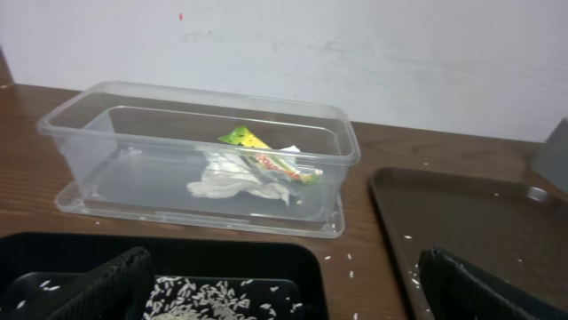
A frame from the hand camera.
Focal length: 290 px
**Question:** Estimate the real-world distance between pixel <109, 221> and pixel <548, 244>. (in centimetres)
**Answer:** Estimated: 52.7 cm.

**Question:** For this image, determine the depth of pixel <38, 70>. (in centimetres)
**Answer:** 57.7 cm or so.

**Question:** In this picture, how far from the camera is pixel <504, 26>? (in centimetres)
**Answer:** Pixel <504, 26> sits about 53.4 cm away.

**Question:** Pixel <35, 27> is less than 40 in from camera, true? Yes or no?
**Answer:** Yes

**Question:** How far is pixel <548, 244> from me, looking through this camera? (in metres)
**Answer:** It's 0.359 m away.

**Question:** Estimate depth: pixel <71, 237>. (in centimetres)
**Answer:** Depth: 24.5 cm.

